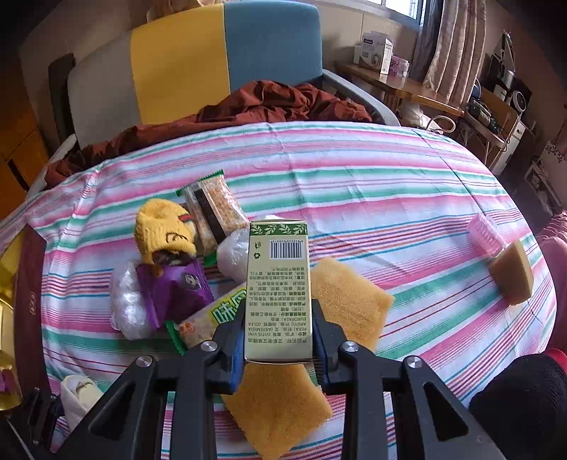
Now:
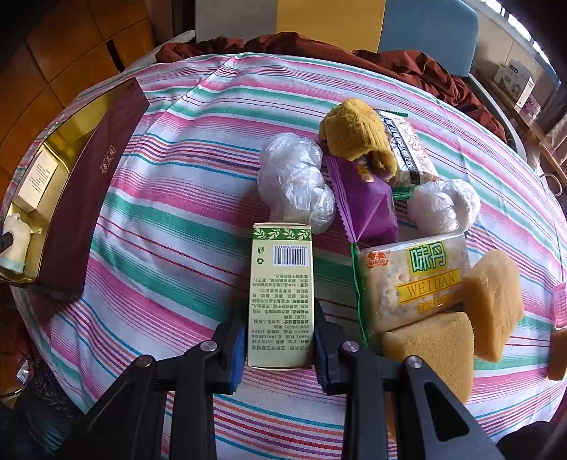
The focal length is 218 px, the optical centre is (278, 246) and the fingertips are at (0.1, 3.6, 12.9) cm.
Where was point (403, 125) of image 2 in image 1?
[213, 187]
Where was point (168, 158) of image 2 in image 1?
[67, 292]
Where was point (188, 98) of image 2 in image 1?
[68, 231]
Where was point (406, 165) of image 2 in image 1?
[211, 231]
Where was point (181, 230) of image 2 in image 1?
[87, 346]
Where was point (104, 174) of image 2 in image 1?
[34, 315]
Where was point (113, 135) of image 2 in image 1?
[30, 279]
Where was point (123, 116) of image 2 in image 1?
[32, 258]
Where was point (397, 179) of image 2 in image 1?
[204, 249]
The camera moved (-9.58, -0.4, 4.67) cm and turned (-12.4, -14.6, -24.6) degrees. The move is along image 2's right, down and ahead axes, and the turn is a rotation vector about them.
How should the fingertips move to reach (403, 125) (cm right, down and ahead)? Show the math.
Match in image 1: (213, 187)
Lens distortion: too large to triangulate
Estimated depth ≈ 16.3 cm
Right of the camera ≈ 12.2 cm
Down from the camera ≈ -11.9 cm
From the fingertips = (right, down, depth) − fingertips = (12.2, -11.9, 16.3) − (0.1, 3.6, 12.9) = (12.1, -15.5, 3.4) cm
If I closed now, would that point be between the fingertips? no
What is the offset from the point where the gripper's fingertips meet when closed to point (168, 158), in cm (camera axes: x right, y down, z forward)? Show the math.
Match in image 1: (67, 292)
Lens distortion: too large to triangulate
Estimated depth ≈ 17.5 cm
Right of the camera ≈ -10.5 cm
Down from the camera ≈ -8.4 cm
From the fingertips = (right, down, depth) − fingertips = (-10.5, -8.4, 17.5) − (0.1, 3.6, 12.9) = (-10.6, -12.0, 4.6) cm
If I closed now, would that point be between the fingertips? no
